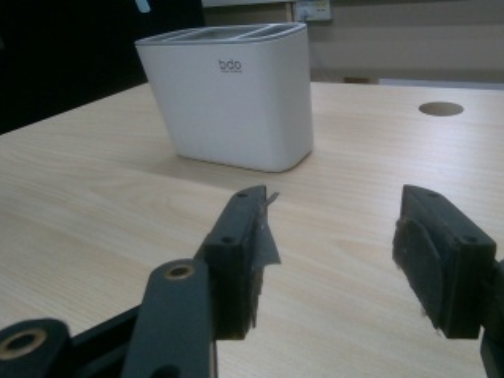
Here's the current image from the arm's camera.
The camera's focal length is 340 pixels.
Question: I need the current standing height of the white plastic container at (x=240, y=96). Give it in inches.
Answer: It stands 4 inches high.

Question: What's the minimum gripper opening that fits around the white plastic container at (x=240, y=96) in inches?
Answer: It's about 6 inches across.

